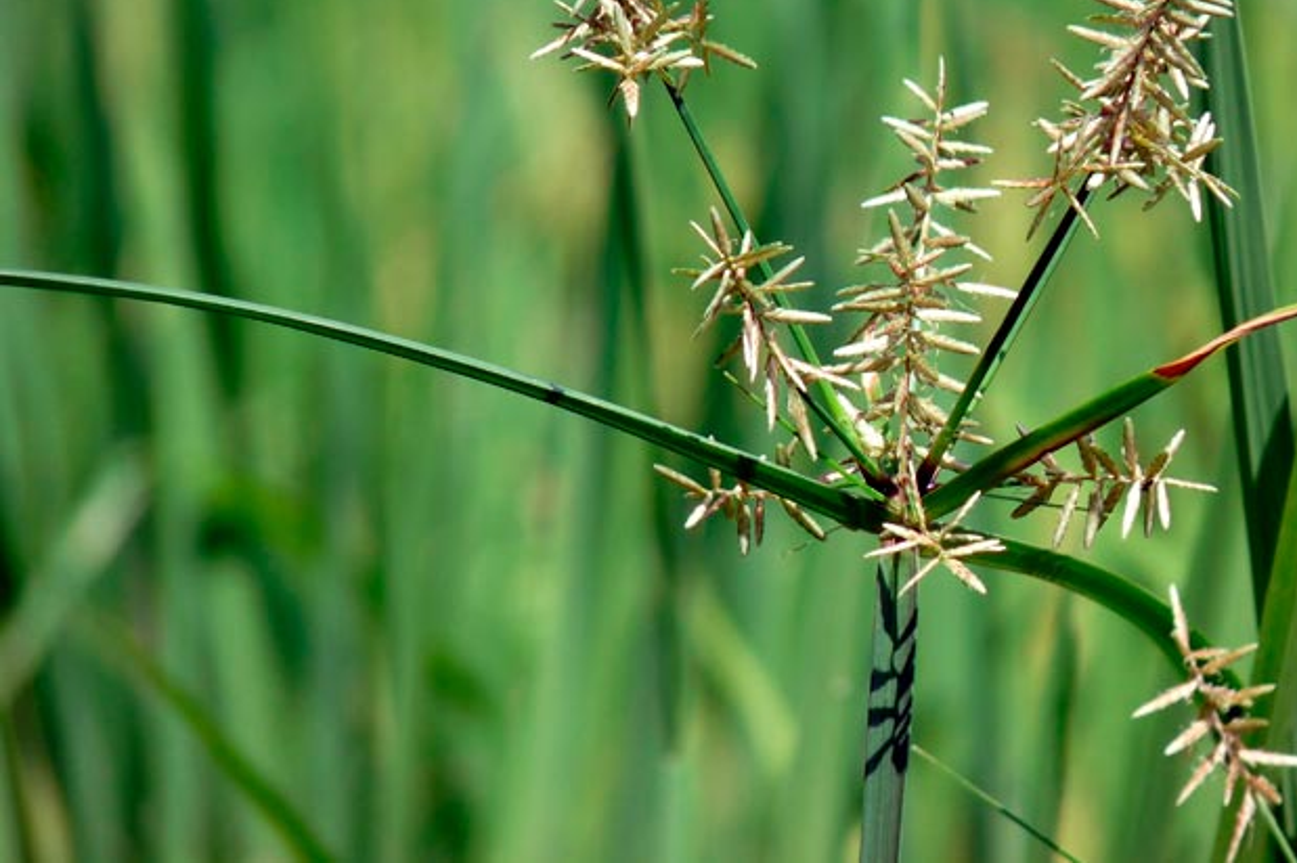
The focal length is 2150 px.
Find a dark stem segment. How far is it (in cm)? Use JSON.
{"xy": [793, 329], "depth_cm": 23.5}
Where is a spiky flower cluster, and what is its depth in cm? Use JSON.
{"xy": [918, 285], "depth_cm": 22.9}
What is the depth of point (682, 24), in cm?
23.7
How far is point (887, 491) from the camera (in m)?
0.23
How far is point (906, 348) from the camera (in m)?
0.23
